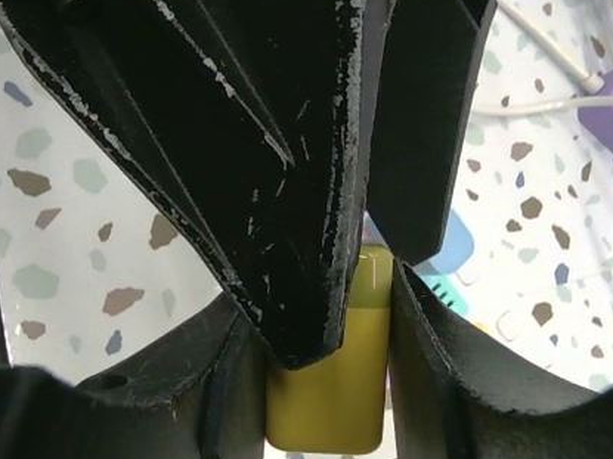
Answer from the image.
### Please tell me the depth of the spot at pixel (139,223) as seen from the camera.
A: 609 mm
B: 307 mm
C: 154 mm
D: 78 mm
B

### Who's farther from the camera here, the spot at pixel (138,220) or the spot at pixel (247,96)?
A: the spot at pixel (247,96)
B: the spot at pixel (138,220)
B

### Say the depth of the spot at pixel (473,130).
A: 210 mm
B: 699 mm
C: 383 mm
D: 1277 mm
C

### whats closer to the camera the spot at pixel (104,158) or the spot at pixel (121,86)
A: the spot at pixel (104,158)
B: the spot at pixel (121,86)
B

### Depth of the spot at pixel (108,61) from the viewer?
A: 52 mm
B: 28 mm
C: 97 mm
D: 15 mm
C

